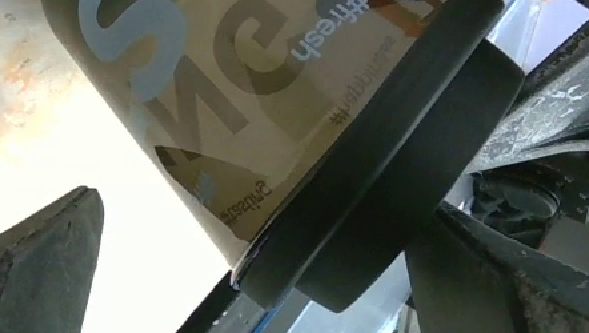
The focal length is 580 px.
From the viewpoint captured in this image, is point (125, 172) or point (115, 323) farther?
point (115, 323)

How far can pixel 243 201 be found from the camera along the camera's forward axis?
0.10 metres

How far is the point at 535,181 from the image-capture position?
0.43 m

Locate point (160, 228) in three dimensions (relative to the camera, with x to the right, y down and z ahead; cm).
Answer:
(-6.2, 2.8, 26.4)

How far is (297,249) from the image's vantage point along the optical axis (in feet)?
0.33

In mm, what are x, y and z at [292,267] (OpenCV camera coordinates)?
(-1, 18, 104)

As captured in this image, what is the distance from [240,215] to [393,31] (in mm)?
42

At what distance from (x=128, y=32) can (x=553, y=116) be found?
95mm

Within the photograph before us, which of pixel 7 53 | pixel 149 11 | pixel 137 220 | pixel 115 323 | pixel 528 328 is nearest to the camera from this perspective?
pixel 528 328

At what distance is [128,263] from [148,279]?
24 millimetres

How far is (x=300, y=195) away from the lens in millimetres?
97

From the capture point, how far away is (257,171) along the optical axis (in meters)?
0.10

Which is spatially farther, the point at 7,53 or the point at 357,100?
the point at 7,53

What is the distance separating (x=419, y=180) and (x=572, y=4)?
0.71 metres

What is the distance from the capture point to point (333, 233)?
102 mm

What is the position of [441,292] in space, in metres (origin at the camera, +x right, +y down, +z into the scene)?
(0.030, 0.025, 0.122)

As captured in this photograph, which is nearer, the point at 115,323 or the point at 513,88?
the point at 513,88

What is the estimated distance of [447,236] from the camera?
11.9 centimetres

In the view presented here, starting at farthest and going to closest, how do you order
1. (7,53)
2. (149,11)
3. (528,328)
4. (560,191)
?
1. (560,191)
2. (7,53)
3. (149,11)
4. (528,328)

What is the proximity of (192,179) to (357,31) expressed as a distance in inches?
1.64

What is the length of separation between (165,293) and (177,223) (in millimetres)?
46

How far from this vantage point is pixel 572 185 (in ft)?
1.35

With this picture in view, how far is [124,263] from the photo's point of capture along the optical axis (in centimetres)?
25.2
